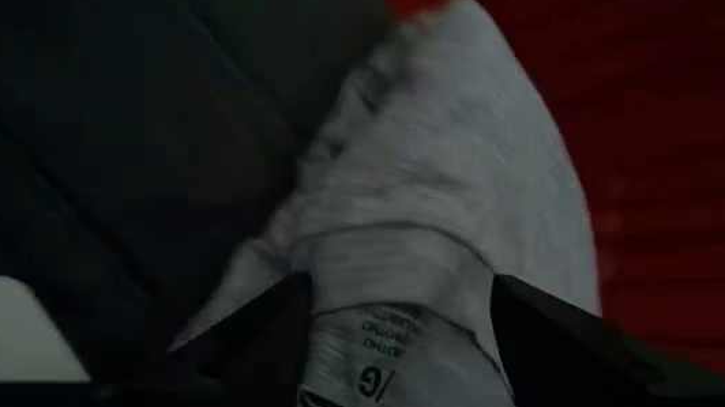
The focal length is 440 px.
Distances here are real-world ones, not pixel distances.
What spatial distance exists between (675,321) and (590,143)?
0.421 feet

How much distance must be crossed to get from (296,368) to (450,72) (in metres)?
0.092

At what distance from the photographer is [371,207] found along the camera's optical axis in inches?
4.41

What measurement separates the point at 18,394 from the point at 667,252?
27.9 cm

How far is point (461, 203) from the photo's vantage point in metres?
0.117

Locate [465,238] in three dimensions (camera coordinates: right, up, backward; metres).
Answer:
(0.026, -0.009, -0.112)

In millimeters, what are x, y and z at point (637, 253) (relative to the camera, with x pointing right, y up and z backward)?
(155, -29, -246)

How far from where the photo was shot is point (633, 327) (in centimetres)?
22.6

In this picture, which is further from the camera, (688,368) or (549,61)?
(549,61)

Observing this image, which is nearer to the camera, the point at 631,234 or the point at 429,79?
the point at 429,79

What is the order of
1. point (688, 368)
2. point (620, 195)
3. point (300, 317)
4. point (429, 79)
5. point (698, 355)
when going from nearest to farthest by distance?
1. point (688, 368)
2. point (300, 317)
3. point (429, 79)
4. point (698, 355)
5. point (620, 195)

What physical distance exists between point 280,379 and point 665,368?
6.1 centimetres

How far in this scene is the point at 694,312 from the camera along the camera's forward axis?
0.213m

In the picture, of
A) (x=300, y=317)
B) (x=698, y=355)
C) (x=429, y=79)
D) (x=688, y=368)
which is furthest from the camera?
(x=698, y=355)

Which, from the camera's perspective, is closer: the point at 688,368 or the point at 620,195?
the point at 688,368

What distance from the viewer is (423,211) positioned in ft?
0.364

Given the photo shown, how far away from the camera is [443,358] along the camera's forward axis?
0.103 metres

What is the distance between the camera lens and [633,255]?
0.246 metres

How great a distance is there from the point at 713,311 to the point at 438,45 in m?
0.193

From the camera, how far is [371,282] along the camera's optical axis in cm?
10.4

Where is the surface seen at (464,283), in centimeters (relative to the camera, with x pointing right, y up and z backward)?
(2.5, -2.0, -10.9)

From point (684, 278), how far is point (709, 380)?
8.02 inches

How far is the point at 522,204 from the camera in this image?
5.25 inches
